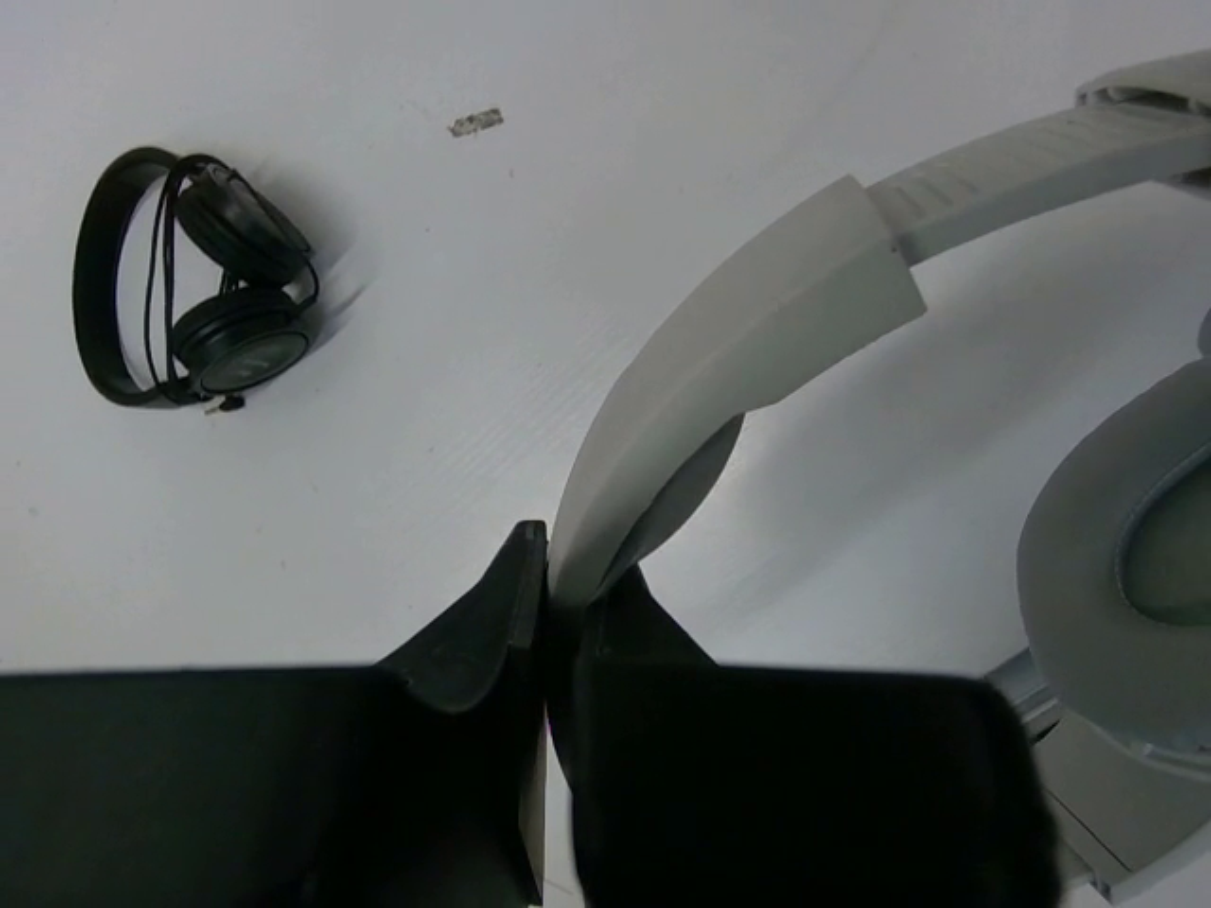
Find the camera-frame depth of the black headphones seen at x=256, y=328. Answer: 38.7 cm
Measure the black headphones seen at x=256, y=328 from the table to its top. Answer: 6.6 cm
